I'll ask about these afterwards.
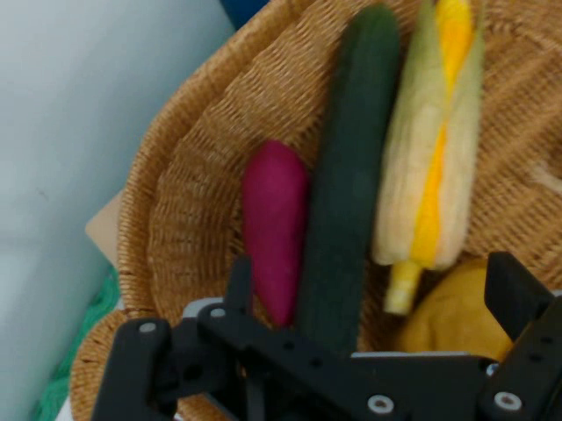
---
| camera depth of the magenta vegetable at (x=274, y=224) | 12.6 inches |
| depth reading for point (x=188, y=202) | 14.0 inches |
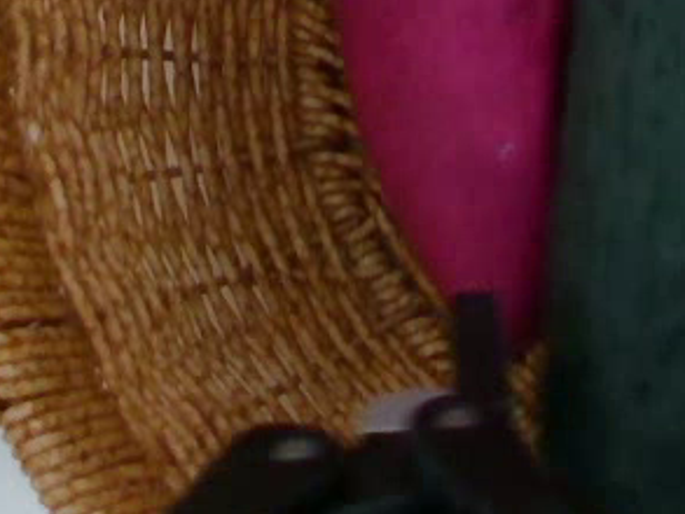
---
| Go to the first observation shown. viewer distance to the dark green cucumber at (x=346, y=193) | 12.2 inches |
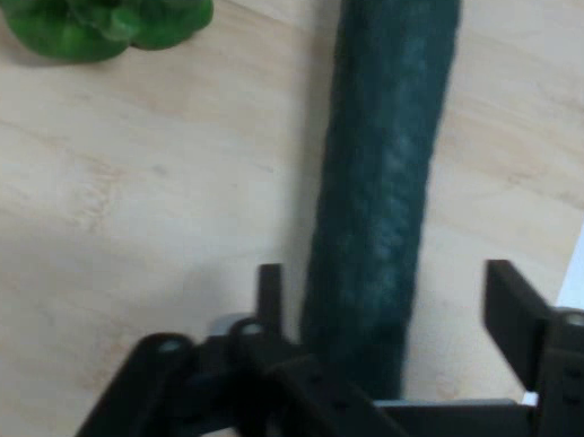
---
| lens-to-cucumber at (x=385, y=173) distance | 7.7 inches |
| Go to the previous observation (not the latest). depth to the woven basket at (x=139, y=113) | 10.0 inches |
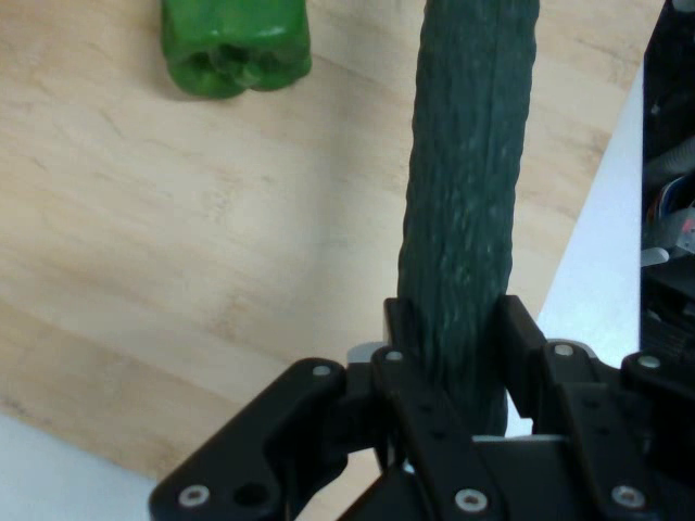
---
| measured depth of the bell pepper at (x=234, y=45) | 10.6 inches |
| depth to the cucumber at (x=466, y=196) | 7.4 inches |
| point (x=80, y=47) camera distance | 12.7 inches |
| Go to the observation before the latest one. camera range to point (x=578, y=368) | 4.7 inches |
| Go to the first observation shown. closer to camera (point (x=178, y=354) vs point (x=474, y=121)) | point (x=178, y=354) |
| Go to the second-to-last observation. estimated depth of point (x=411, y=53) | 7.8 inches |
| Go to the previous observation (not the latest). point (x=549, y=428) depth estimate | 4.0 inches |
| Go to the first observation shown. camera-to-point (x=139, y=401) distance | 4.0 inches |
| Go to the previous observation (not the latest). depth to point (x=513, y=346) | 6.5 inches |
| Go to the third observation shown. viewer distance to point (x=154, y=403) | 4.6 inches |
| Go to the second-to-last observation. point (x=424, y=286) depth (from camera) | 9.6 inches |
